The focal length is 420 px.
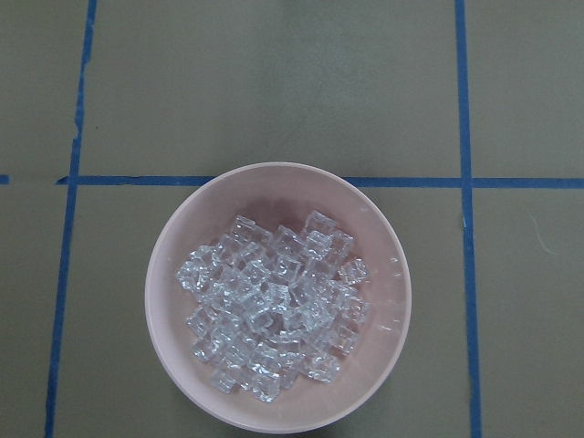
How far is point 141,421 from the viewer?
0.405 m

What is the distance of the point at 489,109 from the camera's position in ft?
1.396

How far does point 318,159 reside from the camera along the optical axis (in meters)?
0.430

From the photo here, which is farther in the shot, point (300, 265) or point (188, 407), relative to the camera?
point (188, 407)

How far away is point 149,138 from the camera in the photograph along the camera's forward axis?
1.465 feet

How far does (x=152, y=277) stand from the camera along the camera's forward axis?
33.3 centimetres

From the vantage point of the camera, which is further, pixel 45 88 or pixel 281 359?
pixel 45 88

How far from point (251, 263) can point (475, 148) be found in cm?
25.0

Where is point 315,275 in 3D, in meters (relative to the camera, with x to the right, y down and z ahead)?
(0.019, 0.051, 0.372)

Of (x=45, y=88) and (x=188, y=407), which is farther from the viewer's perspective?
(x=45, y=88)

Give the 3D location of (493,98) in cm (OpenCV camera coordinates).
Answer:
(20.3, -12.1, 42.7)

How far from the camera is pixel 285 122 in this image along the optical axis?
0.439 meters

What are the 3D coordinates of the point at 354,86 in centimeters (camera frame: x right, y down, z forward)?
(6.4, -13.7, 43.9)

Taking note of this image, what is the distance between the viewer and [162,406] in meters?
0.406

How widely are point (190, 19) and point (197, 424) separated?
420 millimetres

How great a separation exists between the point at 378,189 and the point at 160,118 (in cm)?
24.1

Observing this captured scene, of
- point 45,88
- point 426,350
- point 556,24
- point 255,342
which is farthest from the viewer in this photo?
point 45,88

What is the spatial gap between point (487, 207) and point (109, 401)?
1.358 feet

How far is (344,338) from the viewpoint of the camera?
369 mm

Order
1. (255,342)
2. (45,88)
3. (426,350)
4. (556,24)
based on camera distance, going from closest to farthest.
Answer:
(255,342) → (426,350) → (556,24) → (45,88)

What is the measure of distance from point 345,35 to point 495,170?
0.209m

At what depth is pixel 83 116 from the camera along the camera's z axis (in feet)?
1.495

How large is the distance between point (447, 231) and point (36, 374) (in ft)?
1.415
